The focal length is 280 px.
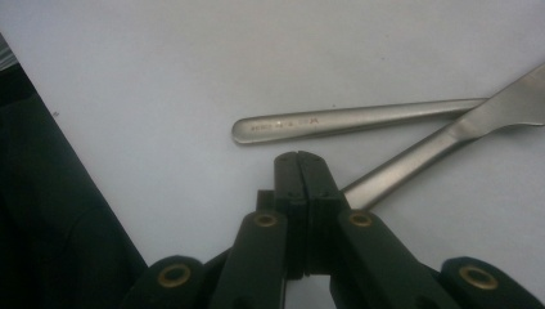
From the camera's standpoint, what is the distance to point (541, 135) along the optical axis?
11.7 cm

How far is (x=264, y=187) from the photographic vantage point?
0.388 ft

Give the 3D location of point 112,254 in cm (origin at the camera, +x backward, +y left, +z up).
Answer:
(-11.4, 6.6, -4.1)

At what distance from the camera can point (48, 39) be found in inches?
6.29

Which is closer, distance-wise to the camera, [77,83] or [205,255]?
[205,255]

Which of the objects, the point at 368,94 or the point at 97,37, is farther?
the point at 97,37

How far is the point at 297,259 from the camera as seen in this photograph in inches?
2.97

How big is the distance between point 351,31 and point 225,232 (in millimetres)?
117

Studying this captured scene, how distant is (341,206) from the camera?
7.3 cm

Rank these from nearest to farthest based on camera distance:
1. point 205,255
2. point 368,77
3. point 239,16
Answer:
point 205,255
point 368,77
point 239,16

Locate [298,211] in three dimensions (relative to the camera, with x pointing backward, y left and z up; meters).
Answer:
(-0.073, -0.007, -0.015)

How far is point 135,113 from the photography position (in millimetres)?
137

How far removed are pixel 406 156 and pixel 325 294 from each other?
63 millimetres

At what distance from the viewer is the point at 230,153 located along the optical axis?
125mm

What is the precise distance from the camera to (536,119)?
114 millimetres

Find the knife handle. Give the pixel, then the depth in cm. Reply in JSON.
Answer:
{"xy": [418, 161], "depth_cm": 11.6}

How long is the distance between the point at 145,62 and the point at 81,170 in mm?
63

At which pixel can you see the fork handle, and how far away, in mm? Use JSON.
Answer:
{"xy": [360, 120], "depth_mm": 121}

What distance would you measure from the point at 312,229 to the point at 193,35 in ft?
0.417
